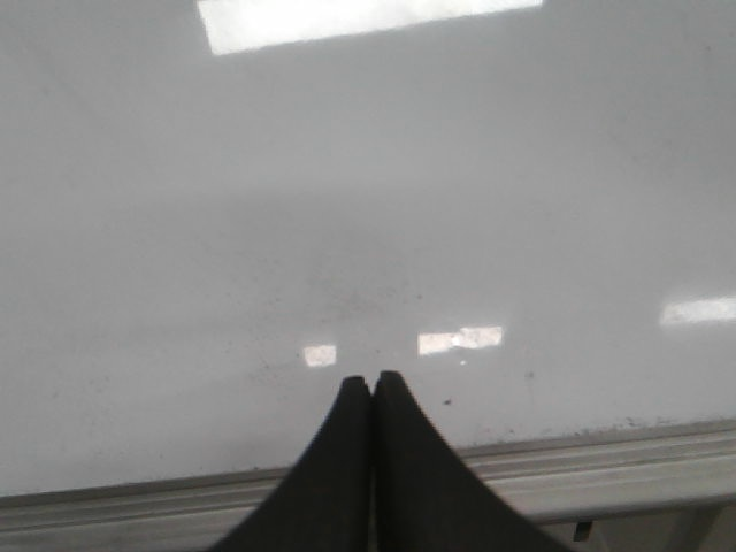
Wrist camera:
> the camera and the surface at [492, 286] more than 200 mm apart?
nope
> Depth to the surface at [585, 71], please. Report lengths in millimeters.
about 160 mm
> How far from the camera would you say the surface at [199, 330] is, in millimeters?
about 165 mm
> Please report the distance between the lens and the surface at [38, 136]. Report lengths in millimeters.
about 166 mm
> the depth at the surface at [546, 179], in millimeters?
about 160 mm
